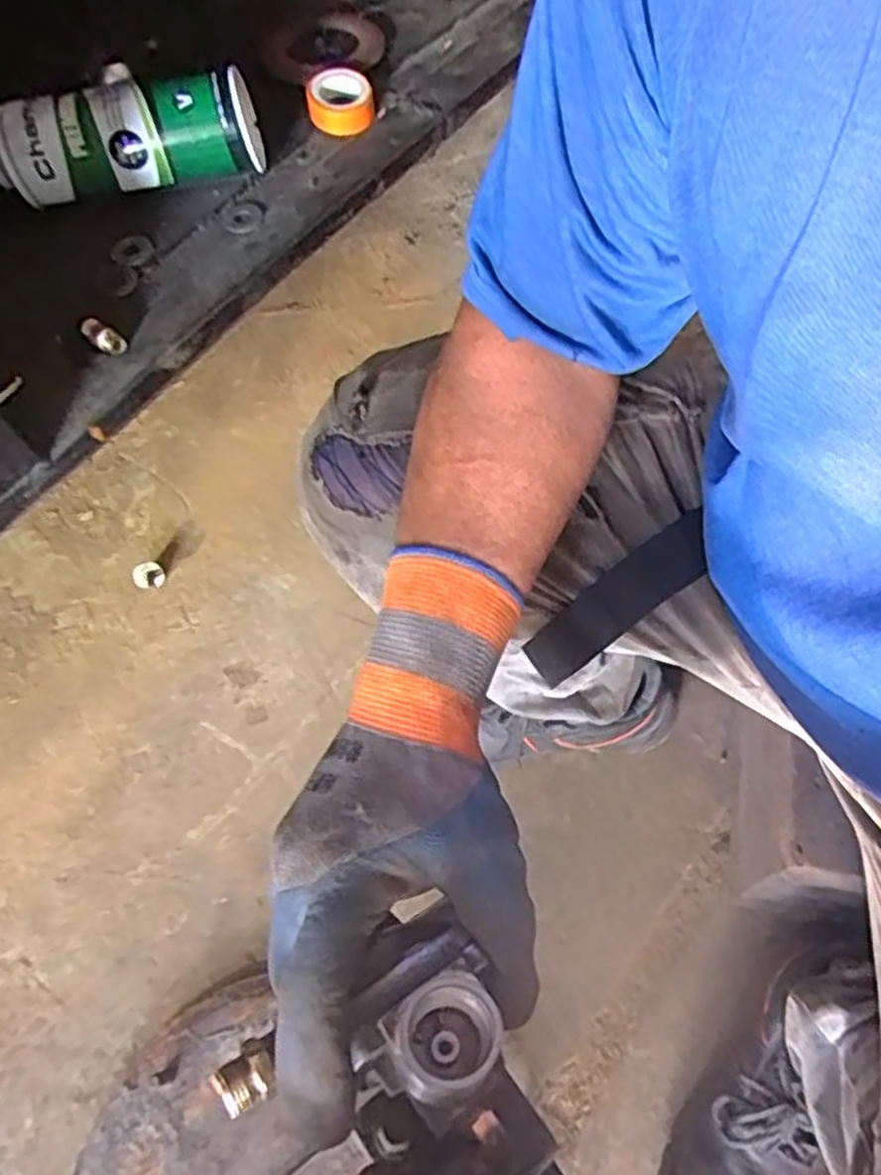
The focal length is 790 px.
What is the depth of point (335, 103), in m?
0.575
